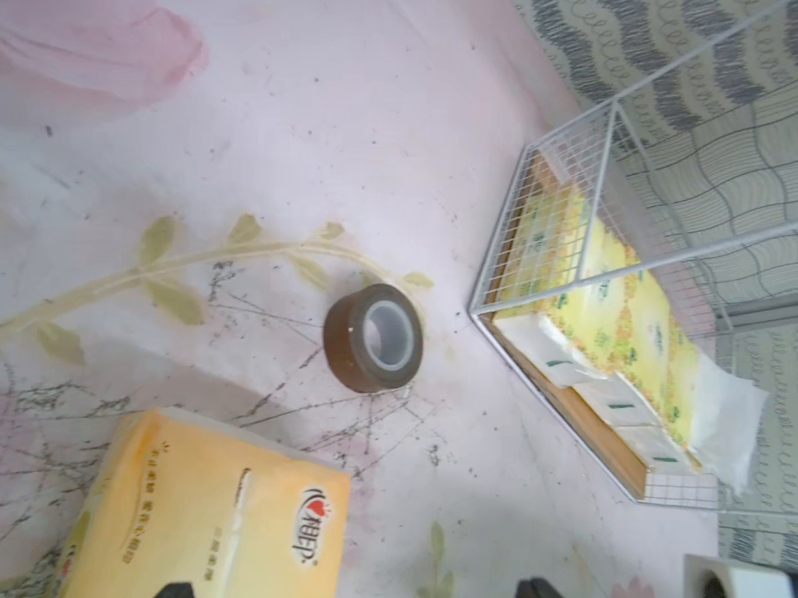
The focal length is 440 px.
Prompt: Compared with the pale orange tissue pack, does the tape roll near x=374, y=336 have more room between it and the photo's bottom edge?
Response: Yes

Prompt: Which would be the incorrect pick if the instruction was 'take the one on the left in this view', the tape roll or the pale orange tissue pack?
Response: The tape roll

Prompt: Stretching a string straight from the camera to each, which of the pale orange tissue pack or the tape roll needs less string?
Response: The pale orange tissue pack

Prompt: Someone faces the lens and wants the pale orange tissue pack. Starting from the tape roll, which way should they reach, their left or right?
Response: Right

